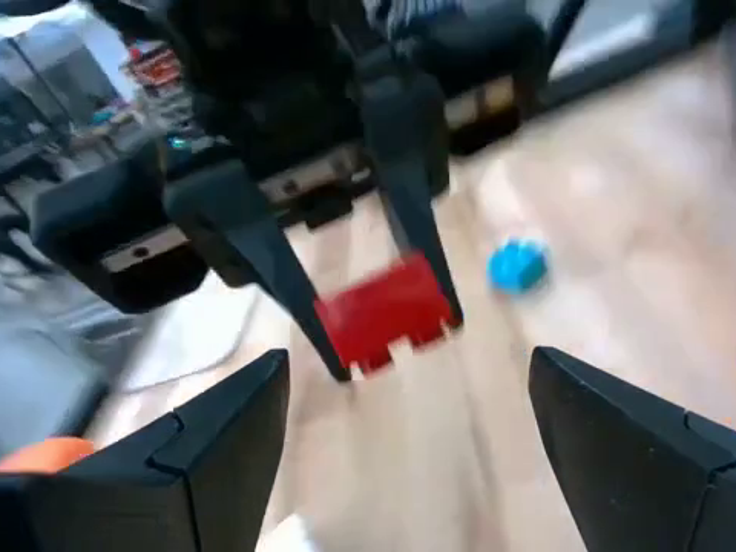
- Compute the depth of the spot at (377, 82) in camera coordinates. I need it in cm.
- 16.2 cm
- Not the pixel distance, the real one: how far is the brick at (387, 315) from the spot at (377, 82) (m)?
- 0.081 m
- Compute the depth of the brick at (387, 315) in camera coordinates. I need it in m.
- 0.128 m
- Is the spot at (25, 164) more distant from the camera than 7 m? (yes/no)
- no
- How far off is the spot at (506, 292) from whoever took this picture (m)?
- 0.369 m
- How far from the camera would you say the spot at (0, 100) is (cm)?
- 354.3 cm
